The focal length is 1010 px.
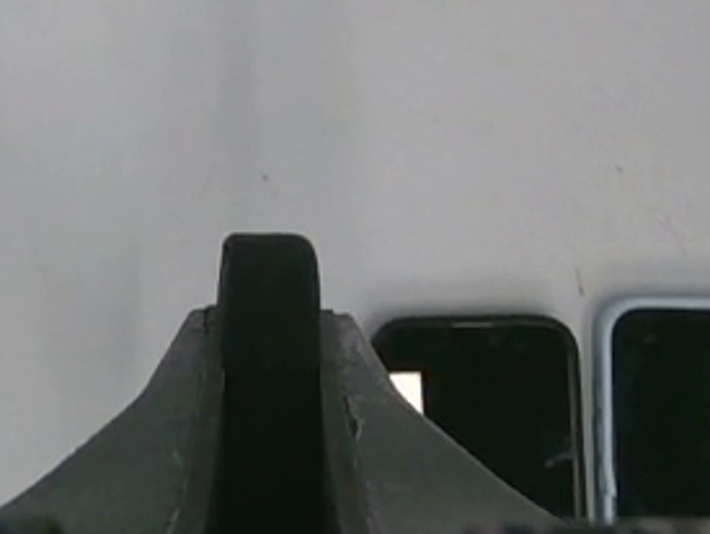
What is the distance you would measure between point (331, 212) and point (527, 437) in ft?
0.353

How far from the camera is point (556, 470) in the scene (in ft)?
1.210

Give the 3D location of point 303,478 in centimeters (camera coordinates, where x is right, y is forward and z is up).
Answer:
(-0.6, 11.0, -2.2)

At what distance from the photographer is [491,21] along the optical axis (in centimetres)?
38.6

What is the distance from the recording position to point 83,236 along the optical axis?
0.375 metres

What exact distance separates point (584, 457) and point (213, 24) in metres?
0.212

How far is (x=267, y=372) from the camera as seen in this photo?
4.69 inches

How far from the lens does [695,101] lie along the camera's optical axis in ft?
1.272

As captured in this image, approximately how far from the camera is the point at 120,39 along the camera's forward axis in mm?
379

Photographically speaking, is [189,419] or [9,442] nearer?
[189,419]

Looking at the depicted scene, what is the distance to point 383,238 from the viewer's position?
1.247 ft

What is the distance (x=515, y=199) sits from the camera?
0.383 metres

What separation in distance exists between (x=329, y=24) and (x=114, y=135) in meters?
0.092

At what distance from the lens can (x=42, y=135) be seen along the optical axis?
37.6 centimetres

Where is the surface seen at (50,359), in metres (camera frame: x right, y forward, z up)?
(-0.114, 0.373, -0.034)

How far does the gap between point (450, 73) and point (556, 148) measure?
49 mm

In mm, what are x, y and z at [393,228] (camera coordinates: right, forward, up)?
(14, 380, 15)

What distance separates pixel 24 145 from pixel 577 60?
0.214 m

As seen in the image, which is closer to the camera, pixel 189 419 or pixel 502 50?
pixel 189 419

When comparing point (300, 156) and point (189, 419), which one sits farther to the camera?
point (300, 156)

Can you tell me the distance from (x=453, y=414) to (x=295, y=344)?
254 mm
